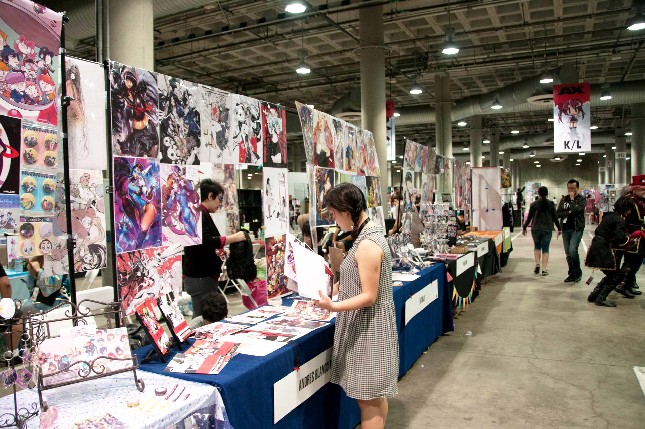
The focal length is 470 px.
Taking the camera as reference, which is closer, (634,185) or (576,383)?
(576,383)

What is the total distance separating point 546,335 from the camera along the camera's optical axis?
501 centimetres

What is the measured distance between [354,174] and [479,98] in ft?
40.0

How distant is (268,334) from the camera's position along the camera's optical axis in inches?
91.6

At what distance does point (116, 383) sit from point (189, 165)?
1.27 meters

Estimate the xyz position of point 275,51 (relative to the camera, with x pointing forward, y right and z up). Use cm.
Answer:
(1263, -126, 439)

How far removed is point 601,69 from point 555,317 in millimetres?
13010

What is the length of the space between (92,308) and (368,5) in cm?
675

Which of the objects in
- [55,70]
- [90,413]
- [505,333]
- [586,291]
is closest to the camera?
[90,413]

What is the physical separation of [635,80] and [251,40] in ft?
37.9

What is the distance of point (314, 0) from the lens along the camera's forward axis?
9.38 meters

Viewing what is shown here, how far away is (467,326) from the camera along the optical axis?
5406mm

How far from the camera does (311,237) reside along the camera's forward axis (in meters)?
3.82

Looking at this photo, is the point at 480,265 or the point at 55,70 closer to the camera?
the point at 55,70

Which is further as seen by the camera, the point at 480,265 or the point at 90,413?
the point at 480,265

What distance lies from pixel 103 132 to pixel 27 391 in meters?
1.13

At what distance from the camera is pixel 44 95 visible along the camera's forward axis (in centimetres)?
187

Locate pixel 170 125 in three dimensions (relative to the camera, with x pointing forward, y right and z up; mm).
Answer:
(2473, -805, 470)

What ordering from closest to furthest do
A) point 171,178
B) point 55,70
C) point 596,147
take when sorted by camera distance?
point 55,70 < point 171,178 < point 596,147

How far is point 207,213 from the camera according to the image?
10.0 ft

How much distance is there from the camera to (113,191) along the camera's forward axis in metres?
2.18

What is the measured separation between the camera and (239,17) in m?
10.5

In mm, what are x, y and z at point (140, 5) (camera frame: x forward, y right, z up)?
(3443, -1340, 1537)
